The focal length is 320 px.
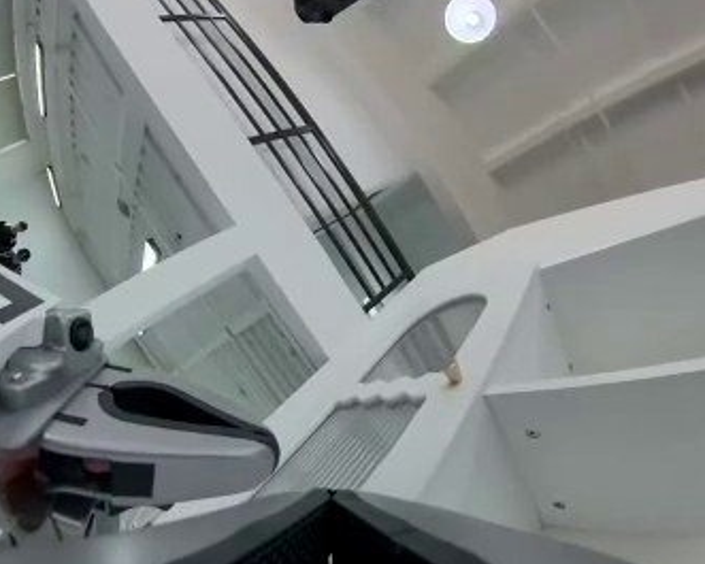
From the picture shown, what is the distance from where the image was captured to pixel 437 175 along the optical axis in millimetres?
3622

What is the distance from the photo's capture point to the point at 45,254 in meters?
4.580

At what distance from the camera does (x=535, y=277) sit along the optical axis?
19.79 inches

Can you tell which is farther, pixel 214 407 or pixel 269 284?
pixel 269 284

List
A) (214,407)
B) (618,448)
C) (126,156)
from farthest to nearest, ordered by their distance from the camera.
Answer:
(126,156), (618,448), (214,407)

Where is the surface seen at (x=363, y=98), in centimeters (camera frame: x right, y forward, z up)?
(13.4, 358.0, 213.8)

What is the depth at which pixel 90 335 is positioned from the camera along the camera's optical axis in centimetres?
13.7

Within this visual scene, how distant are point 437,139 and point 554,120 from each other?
4.814 feet

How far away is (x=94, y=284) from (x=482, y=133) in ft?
22.570

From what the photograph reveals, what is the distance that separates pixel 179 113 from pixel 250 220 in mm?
876

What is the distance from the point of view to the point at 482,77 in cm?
366.9

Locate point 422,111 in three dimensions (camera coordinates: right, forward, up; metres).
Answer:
(0.891, 3.920, 2.181)

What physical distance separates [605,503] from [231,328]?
2.850 m

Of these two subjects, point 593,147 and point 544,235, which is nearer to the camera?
point 544,235

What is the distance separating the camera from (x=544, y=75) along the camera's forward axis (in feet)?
10.742

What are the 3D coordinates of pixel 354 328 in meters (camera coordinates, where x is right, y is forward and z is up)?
(0.015, 2.121, -0.310)

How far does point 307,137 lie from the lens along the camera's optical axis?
2773 mm

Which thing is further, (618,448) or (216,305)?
(216,305)

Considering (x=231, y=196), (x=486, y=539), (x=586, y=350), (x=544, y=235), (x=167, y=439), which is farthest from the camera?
(x=231, y=196)

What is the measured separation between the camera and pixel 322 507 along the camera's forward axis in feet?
0.278

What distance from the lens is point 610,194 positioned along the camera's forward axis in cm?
339.0

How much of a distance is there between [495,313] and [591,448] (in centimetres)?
22.5

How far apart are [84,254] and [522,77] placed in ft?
24.631
